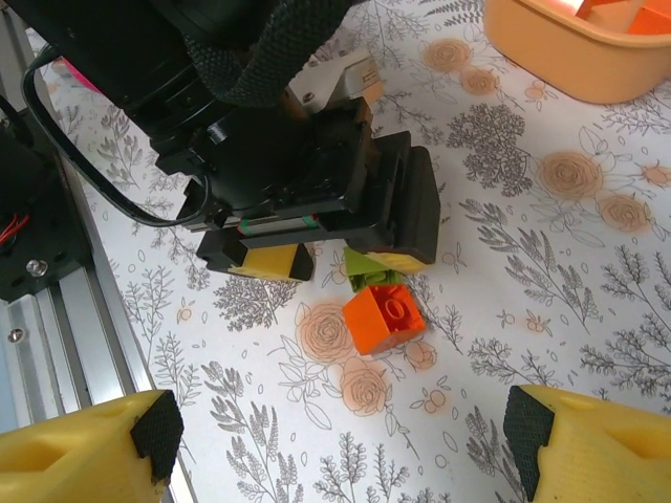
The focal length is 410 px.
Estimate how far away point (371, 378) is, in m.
0.242
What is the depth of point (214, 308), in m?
0.278
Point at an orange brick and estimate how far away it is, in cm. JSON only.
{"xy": [385, 316], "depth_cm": 23.1}
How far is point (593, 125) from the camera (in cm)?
29.2
